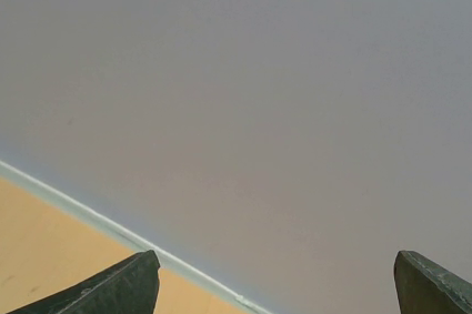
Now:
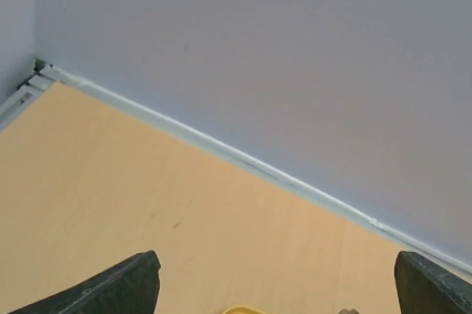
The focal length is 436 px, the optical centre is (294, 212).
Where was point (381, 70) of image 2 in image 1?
[250, 164]
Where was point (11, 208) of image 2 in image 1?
out of view
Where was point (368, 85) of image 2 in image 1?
[238, 175]
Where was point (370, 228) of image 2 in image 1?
[236, 304]
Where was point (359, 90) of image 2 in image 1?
[230, 178]
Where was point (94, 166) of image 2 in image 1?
out of view
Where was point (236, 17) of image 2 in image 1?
[122, 102]
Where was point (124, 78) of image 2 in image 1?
[2, 141]
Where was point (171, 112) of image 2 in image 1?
[48, 179]
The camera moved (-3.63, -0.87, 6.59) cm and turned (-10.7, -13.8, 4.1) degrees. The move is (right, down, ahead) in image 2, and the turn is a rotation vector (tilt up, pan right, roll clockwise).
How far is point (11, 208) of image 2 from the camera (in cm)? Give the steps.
Match in image 1: out of view, so can't triangulate
Depth ≈ 50.8 cm
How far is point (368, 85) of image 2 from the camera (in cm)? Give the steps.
Match in image 1: (238, 175)
Lens distortion: small
Corrected for the turn = (238, 175) rotated by (10.7, 13.8, -4.1) degrees = (338, 91)
Parallax in x = 338 - 368 = -30 px
Pixels from centre = 338 - 294 = 44 px
Depth = (focal length * move right - pixels from centre * move ahead) / parallax = (436 * (-3.63) - 44 * 6.59) / (-30) = (-1582.68 - 289.96) / (-30) = -1872.64 / (-30) = 62.4 cm
